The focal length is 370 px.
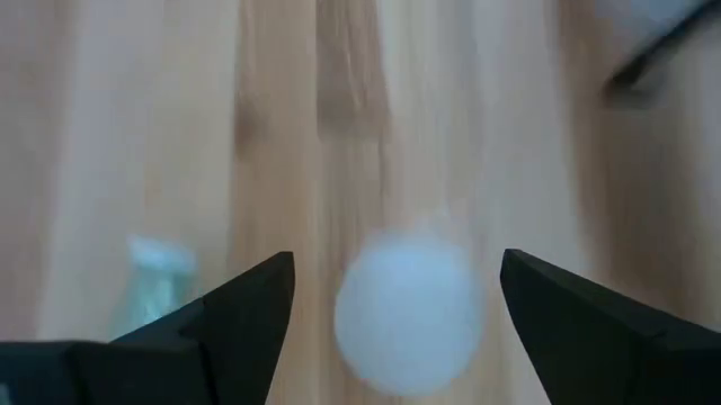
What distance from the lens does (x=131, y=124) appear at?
0.625ft

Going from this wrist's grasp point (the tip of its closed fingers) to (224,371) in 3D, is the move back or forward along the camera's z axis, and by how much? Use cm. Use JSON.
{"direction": "back", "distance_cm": 4.4}

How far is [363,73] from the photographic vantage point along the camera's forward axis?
7.83 inches

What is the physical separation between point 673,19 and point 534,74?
0.229 feet

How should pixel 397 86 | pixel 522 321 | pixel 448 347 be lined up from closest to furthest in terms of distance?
pixel 522 321 → pixel 448 347 → pixel 397 86

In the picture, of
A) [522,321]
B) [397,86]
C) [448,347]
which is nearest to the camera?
[522,321]

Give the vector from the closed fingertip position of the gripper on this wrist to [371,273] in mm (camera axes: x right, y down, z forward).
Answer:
(-8, 16, 71)

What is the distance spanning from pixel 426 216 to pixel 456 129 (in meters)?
0.050

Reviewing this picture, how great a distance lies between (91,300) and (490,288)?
195 mm

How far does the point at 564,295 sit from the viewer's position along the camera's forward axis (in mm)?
77

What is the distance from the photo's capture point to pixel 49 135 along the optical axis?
188 mm

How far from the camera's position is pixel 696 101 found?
0.171 metres

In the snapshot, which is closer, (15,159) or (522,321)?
(522,321)

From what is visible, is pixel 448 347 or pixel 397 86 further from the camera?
pixel 397 86

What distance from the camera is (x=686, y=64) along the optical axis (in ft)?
0.548

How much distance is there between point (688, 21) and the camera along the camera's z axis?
0.148 metres

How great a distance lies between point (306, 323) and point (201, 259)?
0.201ft

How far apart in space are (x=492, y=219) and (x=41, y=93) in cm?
24.7

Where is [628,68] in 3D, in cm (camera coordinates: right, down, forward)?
(13.1, -6.8, 18.1)

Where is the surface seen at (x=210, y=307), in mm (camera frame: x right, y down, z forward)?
(-29, 20, 69)

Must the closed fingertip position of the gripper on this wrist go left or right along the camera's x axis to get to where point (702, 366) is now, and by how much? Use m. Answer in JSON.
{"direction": "right", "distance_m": 0.035}

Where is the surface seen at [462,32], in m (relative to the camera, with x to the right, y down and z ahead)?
(0.055, -0.097, 0.205)

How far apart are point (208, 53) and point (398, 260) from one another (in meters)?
0.152

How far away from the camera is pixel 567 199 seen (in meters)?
0.189

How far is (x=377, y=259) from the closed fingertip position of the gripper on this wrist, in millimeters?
73

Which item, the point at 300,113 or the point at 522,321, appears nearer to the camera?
the point at 522,321

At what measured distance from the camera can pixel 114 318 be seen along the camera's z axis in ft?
0.569
